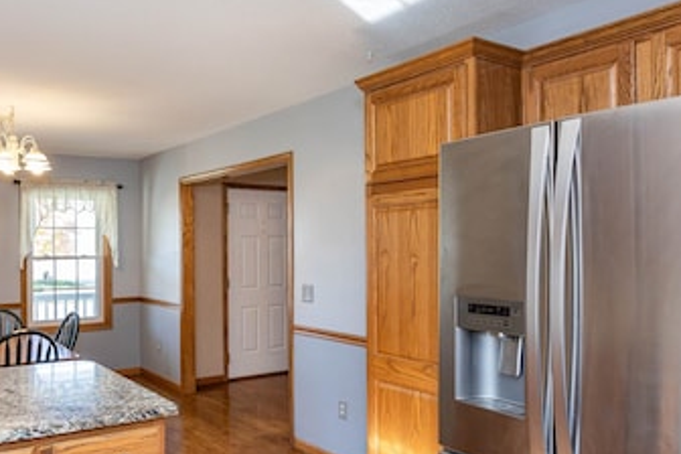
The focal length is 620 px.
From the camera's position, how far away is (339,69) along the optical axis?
143 inches

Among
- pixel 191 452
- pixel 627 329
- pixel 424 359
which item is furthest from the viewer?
pixel 191 452

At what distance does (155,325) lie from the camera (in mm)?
6257

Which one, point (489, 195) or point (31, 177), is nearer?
point (489, 195)

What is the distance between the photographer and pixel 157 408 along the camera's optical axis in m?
1.82

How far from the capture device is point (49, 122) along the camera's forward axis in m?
4.66

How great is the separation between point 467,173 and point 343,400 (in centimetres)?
213

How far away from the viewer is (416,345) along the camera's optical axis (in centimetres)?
266

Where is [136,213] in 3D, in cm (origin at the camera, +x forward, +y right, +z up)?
(658, -222, 14)

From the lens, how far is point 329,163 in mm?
4074

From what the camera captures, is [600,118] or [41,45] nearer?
[600,118]

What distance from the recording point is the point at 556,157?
1938mm

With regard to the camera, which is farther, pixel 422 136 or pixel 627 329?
pixel 422 136

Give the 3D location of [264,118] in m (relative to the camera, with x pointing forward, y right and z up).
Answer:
(4.72, -0.59, 0.80)

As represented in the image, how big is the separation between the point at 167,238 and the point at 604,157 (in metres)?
4.92

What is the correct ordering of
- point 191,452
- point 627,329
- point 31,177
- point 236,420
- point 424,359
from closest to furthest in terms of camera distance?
1. point 627,329
2. point 424,359
3. point 191,452
4. point 236,420
5. point 31,177

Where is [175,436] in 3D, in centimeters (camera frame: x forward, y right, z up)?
(438, -122, -155)

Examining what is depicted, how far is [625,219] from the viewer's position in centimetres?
178

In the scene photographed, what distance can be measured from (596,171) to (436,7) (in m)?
1.26

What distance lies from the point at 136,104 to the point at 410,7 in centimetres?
221

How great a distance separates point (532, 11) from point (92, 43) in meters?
2.02

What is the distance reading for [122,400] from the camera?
1.88 meters

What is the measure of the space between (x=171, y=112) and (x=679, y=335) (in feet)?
12.1
